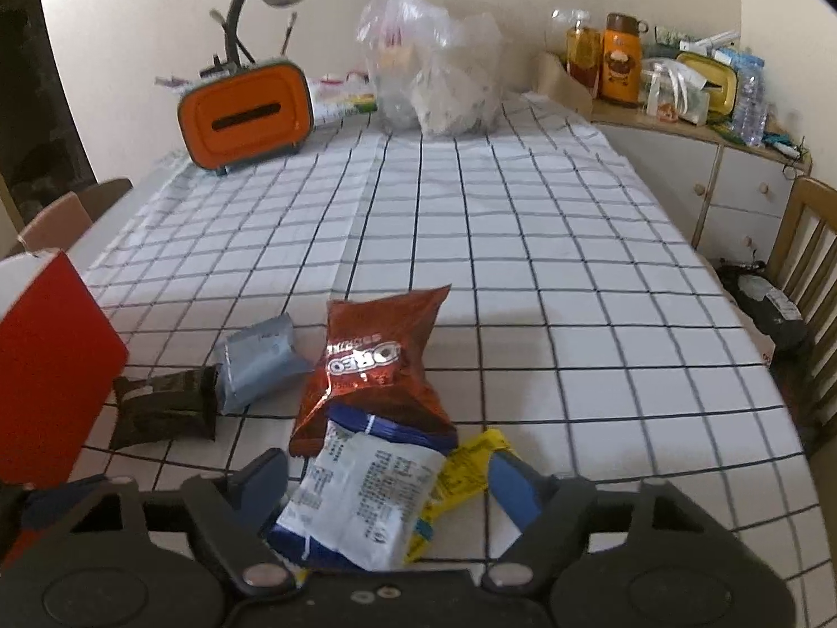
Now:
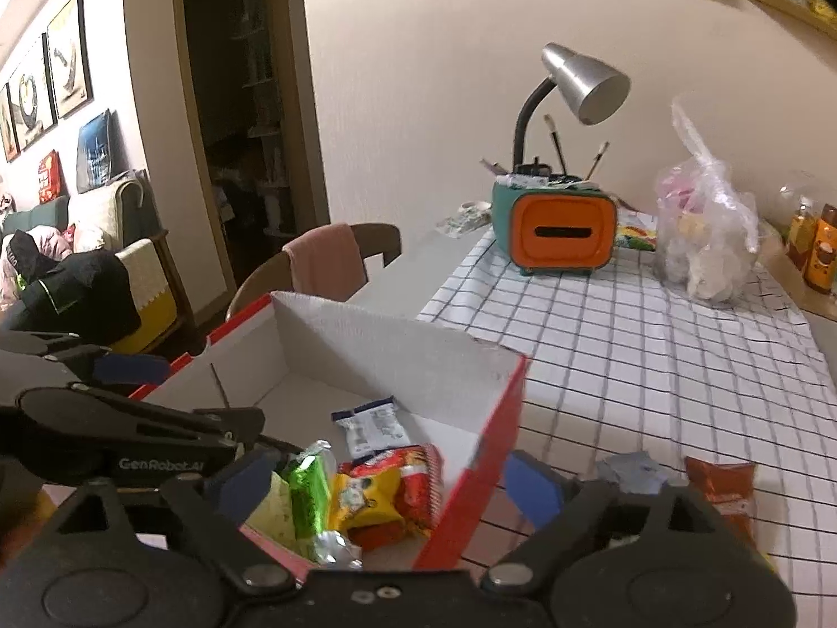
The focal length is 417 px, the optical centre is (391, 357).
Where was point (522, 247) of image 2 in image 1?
[205, 147]
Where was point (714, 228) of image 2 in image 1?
[422, 51]
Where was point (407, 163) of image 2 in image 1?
[150, 114]
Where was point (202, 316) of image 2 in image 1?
hidden
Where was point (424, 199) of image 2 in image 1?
[174, 143]
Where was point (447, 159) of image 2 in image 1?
hidden
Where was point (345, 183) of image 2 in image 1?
[104, 154]
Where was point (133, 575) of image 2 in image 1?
on the gripper
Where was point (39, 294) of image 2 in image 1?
out of view
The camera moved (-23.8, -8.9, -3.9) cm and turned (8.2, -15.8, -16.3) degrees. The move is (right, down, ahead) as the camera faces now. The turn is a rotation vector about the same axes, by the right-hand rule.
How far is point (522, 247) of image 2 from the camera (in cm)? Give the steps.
Match in image 1: (205, 147)
Lens distortion: too large to triangulate
Depth ≈ 61.3 cm
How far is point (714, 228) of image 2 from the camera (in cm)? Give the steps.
Match in image 1: (422, 51)
Lens distortion: too large to triangulate
Depth ≈ 47.5 cm
